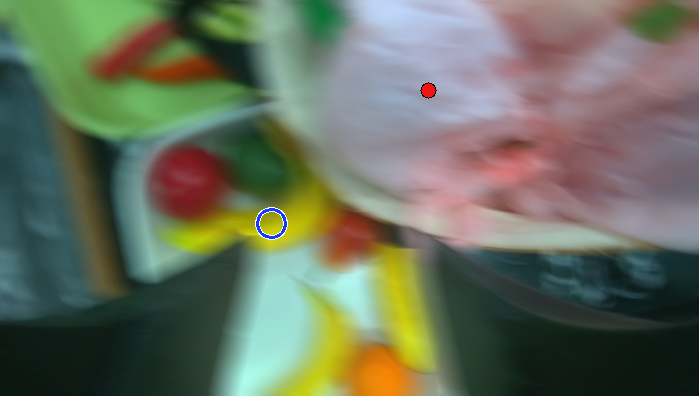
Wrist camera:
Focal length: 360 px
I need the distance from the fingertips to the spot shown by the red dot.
~2.9 in
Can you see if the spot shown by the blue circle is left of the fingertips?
yes
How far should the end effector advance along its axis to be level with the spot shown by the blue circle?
~4.9 in
